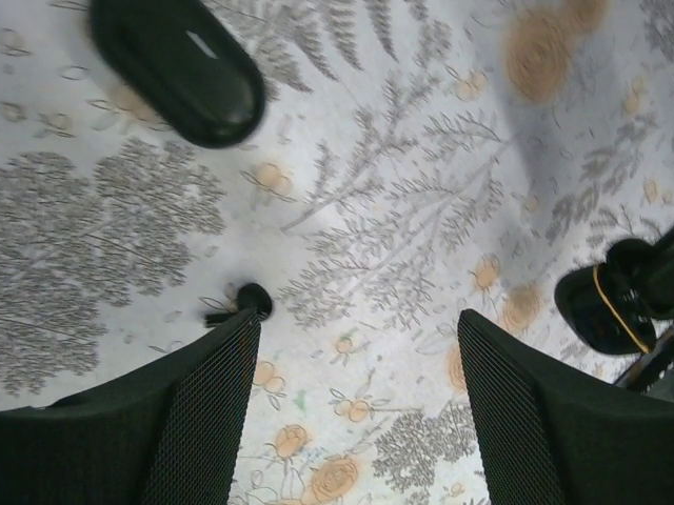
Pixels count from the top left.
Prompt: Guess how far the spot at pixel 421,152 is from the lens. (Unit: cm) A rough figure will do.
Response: 22 cm.

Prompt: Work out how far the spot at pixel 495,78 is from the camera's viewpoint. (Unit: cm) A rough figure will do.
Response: Close to 22 cm.

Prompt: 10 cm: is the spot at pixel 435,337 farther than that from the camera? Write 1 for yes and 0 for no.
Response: 1

